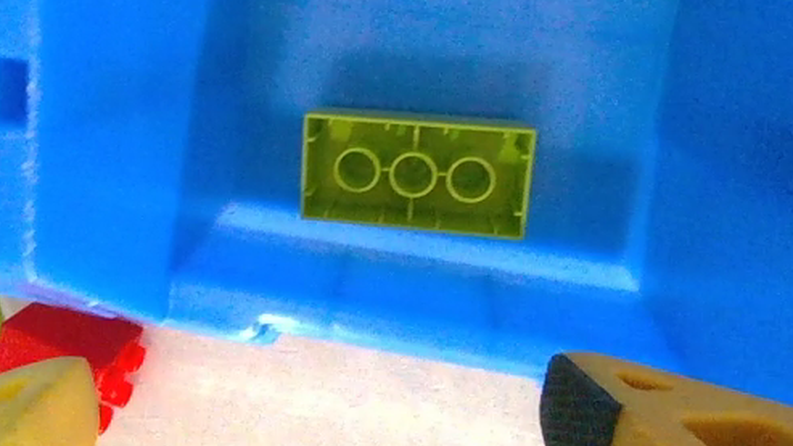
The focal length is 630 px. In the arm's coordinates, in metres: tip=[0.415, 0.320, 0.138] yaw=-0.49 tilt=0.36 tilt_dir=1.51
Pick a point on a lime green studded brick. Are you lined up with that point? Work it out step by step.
Lime green studded brick: at (414, 174)
Spot straight below the gripper: (365, 237)
Offset right in the image ~ 0.013 m
Offset up in the image ~ 0.017 m
Image right, in the arm's axes = (cos(yaw), sin(yaw)) = (cos(-0.49), sin(-0.49)) = (0.882, -0.471)
Image up, in the arm's axes = (-sin(yaw), cos(yaw)) = (0.471, 0.882)
Move = offset right * image right + offset up * image up = 0.013 * (0.882, -0.471) + 0.017 * (0.471, 0.882) = (0.019, 0.009) m
New position = tip + move = (0.415, 0.320) + (0.019, 0.009) = (0.434, 0.329) m
Distance to move = sqrt(0.019**2 + 0.009**2) = 0.021 m
Lined up (within 0.02 m)? 0.021 >= 0.02, so no
